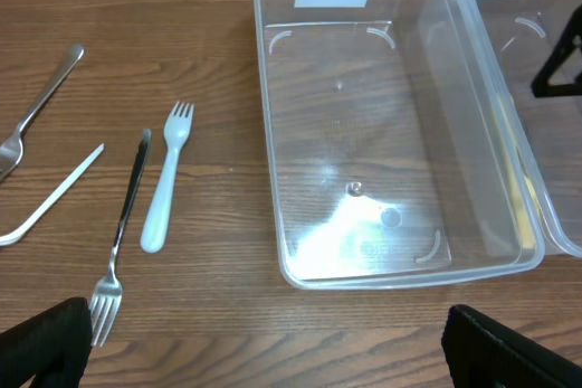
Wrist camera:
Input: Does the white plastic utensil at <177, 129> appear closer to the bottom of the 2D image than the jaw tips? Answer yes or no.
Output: no
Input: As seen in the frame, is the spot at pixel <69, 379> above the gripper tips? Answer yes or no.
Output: no
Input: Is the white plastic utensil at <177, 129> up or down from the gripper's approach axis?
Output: down
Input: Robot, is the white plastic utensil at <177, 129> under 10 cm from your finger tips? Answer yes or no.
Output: no
